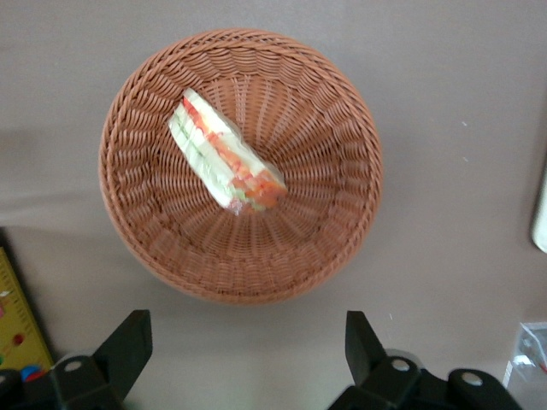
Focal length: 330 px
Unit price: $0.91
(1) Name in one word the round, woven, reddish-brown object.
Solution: Basket
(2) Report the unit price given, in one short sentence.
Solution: The unit price is $0.91.
(3) Would the spot at pixel 333,193 be more than 96 centimetres from the camera in this shot? Answer yes or no.
Solution: no
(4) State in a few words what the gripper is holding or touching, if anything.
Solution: Nothing; it's empty
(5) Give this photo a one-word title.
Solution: Lunch
(6) Identify whichever of the round reddish-brown basket at 342,247 and the sandwich at 226,153 lies farther from the camera.
Solution: the round reddish-brown basket
